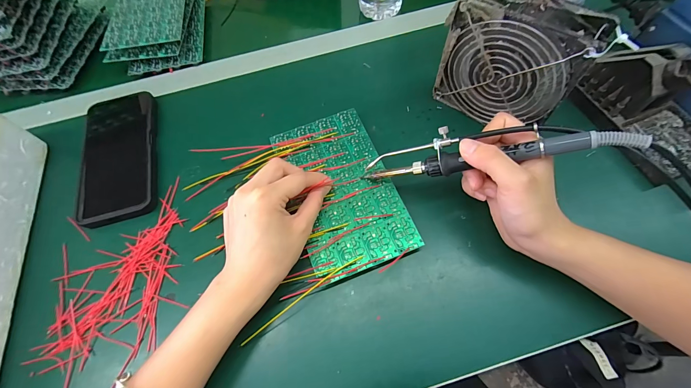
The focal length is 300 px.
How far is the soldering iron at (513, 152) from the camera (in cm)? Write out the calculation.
Edge pixels: (364, 175), (652, 138)
Real span parallel to the image plane ≈ 24.0 cm
Apparent span = √((652 − 364)² + (175 − 138)²) = 290 px
Distance = focal length × real span ÷ apparent span = 300 × 24.0 ÷ 290 = 24.8 cm
